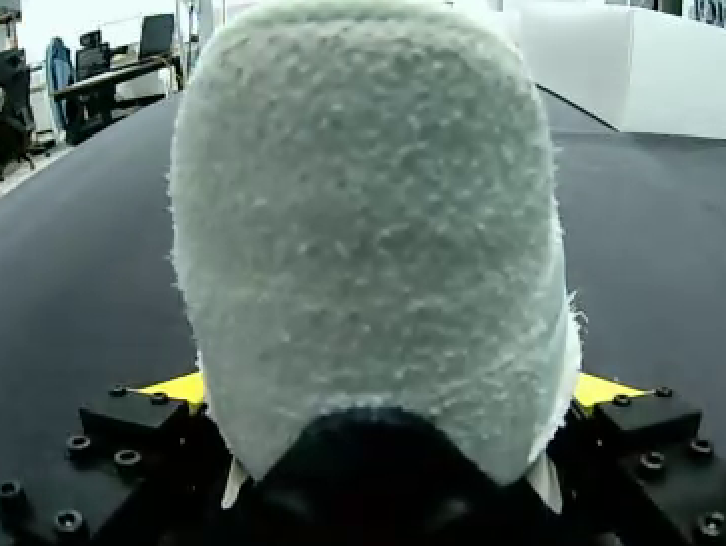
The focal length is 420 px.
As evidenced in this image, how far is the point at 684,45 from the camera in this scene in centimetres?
30.5

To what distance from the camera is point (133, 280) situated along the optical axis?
202 mm

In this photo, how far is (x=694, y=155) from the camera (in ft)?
1.054

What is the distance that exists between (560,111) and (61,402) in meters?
0.548

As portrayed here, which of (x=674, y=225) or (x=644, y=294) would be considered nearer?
(x=644, y=294)

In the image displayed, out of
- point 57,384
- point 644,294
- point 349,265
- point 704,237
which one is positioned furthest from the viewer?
point 704,237

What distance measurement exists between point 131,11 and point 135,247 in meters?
5.346

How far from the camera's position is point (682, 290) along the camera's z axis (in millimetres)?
166

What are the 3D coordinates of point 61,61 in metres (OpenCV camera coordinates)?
(-2.080, -1.313, 2.028)

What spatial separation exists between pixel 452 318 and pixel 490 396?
0.58 inches

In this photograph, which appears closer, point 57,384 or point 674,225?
point 57,384

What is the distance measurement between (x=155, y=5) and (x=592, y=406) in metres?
5.389

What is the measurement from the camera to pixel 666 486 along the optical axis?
5.0 centimetres

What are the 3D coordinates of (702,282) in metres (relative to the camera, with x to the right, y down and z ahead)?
(0.176, 0.011, 0.168)

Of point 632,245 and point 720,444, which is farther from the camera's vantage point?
point 632,245

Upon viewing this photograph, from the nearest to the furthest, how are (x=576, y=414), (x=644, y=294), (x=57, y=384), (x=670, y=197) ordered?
(x=576, y=414), (x=57, y=384), (x=644, y=294), (x=670, y=197)

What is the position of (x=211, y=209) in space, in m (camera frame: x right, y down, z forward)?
(-0.021, -0.008, 0.055)

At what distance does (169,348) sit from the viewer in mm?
162

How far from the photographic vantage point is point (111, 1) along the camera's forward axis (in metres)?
3.651

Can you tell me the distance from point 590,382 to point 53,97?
7.419ft

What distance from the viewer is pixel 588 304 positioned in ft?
0.552

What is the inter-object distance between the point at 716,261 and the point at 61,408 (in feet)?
1.082

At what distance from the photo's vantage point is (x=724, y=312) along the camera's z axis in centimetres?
14.7
